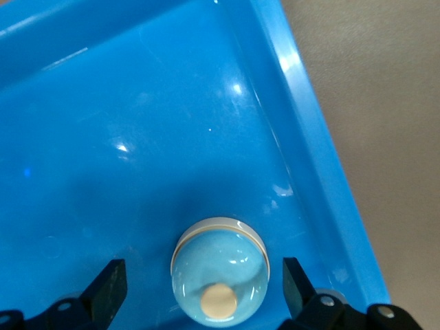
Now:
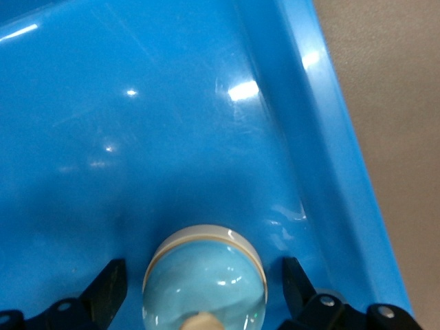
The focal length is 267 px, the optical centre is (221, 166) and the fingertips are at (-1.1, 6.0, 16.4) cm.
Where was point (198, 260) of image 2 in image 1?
[214, 244]
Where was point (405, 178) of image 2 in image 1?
[378, 166]
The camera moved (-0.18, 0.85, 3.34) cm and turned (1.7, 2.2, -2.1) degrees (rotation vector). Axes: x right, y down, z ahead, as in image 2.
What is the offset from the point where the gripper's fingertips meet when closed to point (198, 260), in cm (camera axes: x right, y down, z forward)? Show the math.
Same point in image 1: (214, 244)
Lens distortion: small
With the camera's turn undone = (214, 244) rotated by (-1.7, -2.2, 2.1) degrees = (201, 252)
Parallax in y = 252 - 260 = -8 px, too small to triangulate
Estimated depth ≈ 12.3 cm
Right of the camera = (x - centre x) × depth / focal length = (198 - 221) × 12.3 / 267 = -1.1 cm
Down from the camera = (y - centre y) × depth / focal length = (260 - 166) × 12.3 / 267 = 4.3 cm
From the fingertips = (right, down, depth) - fingertips = (-1.1, 4.3, 12.3) - (-1.1, 6.0, 16.4) = (0.0, -1.7, -4.1) cm
Would the fingertips close on that exact spot? no
